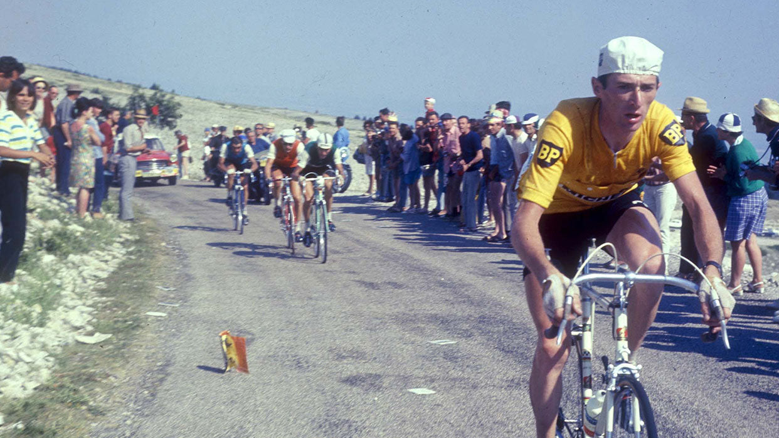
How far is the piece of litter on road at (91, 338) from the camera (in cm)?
795.3
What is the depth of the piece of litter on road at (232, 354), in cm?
713.7
